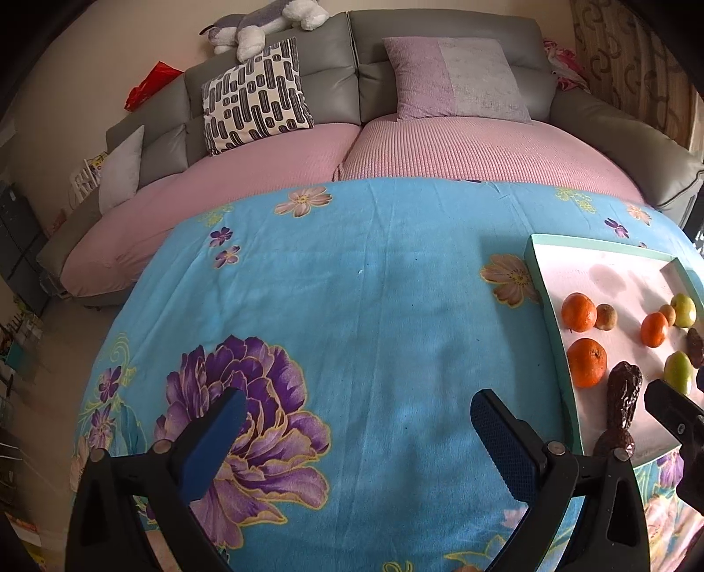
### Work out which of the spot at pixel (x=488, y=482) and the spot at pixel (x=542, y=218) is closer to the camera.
the spot at pixel (x=488, y=482)

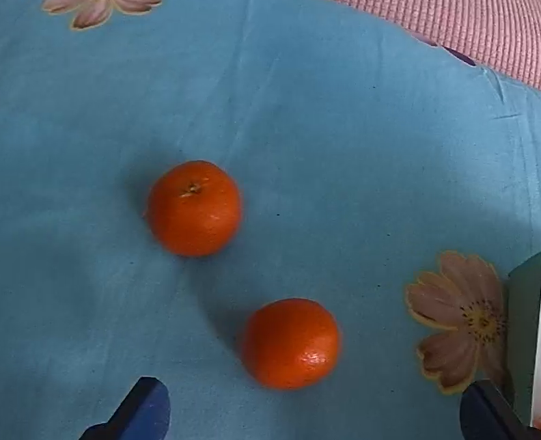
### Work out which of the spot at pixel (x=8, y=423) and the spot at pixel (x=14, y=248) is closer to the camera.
the spot at pixel (x=8, y=423)

